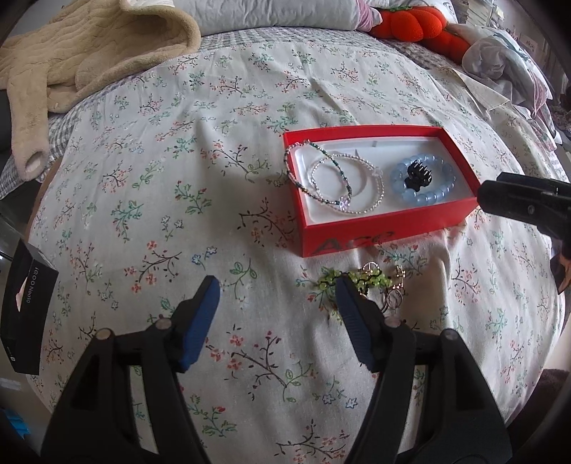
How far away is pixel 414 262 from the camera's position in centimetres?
16.5

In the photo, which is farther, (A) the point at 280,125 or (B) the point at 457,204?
(A) the point at 280,125

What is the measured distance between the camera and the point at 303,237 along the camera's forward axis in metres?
0.144

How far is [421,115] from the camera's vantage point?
265 millimetres

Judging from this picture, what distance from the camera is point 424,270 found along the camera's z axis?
15.9 centimetres

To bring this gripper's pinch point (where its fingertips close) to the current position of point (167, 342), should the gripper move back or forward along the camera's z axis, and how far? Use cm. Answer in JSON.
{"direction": "back", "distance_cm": 6.6}

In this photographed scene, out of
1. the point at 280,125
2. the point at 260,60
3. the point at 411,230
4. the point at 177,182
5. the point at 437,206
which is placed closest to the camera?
the point at 437,206

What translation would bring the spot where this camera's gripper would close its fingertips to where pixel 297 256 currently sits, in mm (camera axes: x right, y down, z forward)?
(18, -9, 46)

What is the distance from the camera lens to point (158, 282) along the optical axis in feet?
0.548

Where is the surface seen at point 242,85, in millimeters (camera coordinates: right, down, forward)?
(-59, -244, 325)

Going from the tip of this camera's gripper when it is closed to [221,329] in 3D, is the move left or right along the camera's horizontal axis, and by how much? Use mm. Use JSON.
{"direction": "left", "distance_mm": 42}

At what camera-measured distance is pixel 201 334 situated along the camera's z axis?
0.082 m

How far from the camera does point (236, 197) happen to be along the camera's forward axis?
0.661 ft

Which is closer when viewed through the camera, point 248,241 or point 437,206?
point 437,206

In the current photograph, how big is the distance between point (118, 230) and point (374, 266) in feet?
0.836

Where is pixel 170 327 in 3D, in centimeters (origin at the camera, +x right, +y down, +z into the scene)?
(-4.0, 3.9, 7.0)

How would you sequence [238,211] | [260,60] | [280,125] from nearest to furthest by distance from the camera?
[238,211], [280,125], [260,60]

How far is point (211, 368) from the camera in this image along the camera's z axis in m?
0.136

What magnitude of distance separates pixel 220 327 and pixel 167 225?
0.353 feet

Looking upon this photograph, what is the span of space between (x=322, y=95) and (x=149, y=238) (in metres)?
0.305

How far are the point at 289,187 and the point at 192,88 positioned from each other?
0.295 meters

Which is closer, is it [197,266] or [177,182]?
[197,266]

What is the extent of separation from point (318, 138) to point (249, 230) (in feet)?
0.330

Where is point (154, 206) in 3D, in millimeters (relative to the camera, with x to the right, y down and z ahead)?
(-127, -19, 204)

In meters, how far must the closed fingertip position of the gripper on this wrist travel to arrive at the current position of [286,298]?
0.041

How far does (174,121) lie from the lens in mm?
282

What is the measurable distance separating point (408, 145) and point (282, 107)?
17.8 centimetres
